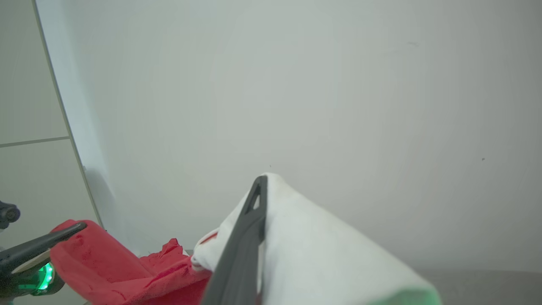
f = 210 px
1. i need the depth for the surface at (194, 102)
In cm, please. Answer in a sentence.
It's about 62.1 cm away.
2. Is the surface at (139, 126) less than 40 cm away from where the picture was taken? Write 1 for yes and 0 for no.
0
3. Is the surface at (469, 221) or the surface at (64, 73) the nearer one? Tell me briefly.
The surface at (469, 221), by the look of it.
4. Estimate the camera's range to the surface at (337, 173). In cm, please. Tell me briefly.
Looks like 59.5 cm.
5. Give the depth of the surface at (108, 105) relative to the camera. In cm, please. Answer in a sentence.
The surface at (108, 105) sits about 67.6 cm away.
6. how far away is the surface at (64, 73) from the surface at (204, 29)
In cm, please. Answer in a sentence.
That's roughly 48.5 cm.
7. i need the depth for the surface at (204, 29)
In cm, please. Tell me briefly.
Depth: 56.5 cm.
8. What distance separates the surface at (469, 221) from the surface at (108, 105), in cm? Tell me briefly.
~110.2 cm
